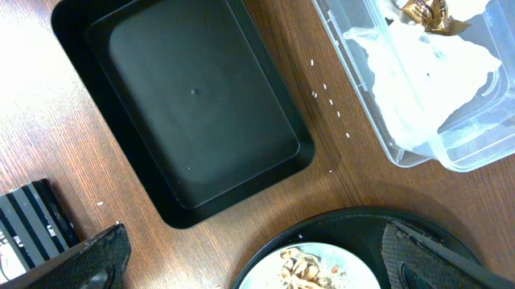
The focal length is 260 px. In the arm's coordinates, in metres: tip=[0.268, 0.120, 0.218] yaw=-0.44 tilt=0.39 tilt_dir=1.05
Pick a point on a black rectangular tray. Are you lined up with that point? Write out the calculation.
Black rectangular tray: pixel (170, 59)
Going straight down, the gripper lands at: (250, 160)
Gap right in the image: about -0.095 m
Gap up in the image: about 0.120 m
Image right, in the arm's axes = (cos(yaw), sin(yaw)) = (cos(-0.44), sin(-0.44)) = (0.905, -0.426)
Image up, in the arm's axes = (-sin(yaw), cos(yaw)) = (0.426, 0.905)
Move = gap right * image right + gap up * image up = -0.095 * (0.905, -0.426) + 0.120 * (0.426, 0.905) = (-0.035, 0.149) m
Target = tip + move = (0.268, 0.120) + (-0.035, 0.149) = (0.233, 0.269) m
Distance to move = sqrt((-0.035)^2 + 0.149^2) = 0.153 m
Lined up (within 0.02 m)? 0.153 >= 0.02, so no
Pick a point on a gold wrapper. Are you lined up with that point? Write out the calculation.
Gold wrapper: pixel (435, 24)
Going straight down, the gripper lands at: (250, 160)
Gap right in the image: about 0.207 m
Gap up in the image: about 0.159 m
Image right, in the arm's axes = (cos(yaw), sin(yaw)) = (cos(-0.44), sin(-0.44)) = (0.905, -0.426)
Image up, in the arm's axes = (-sin(yaw), cos(yaw)) = (0.426, 0.905)
Move = gap right * image right + gap up * image up = 0.207 * (0.905, -0.426) + 0.159 * (0.426, 0.905) = (0.255, 0.056) m
Target = tip + move = (0.268, 0.120) + (0.255, 0.056) = (0.523, 0.176) m
Distance to move = sqrt(0.255^2 + 0.056^2) = 0.261 m
Lined up (within 0.02 m)? 0.261 >= 0.02, so no
